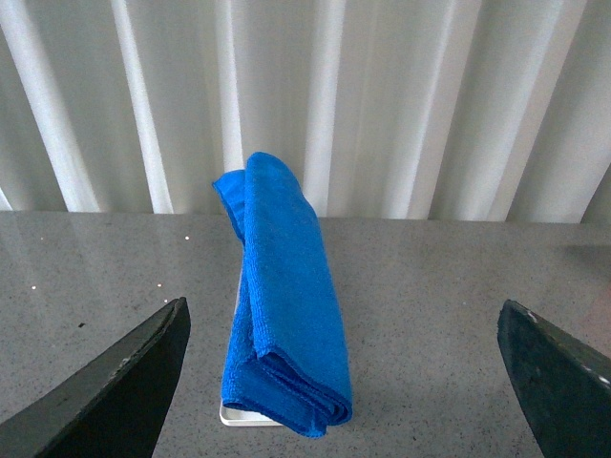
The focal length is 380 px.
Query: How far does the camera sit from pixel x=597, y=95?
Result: Relative to the camera, pixel x=597, y=95 sits at a depth of 0.622 meters.
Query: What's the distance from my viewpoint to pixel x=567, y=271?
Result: The camera sees pixel x=567, y=271 at a depth of 0.617 meters.
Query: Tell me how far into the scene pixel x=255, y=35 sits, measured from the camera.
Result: Measured from the camera, pixel x=255, y=35 is 0.559 meters away.
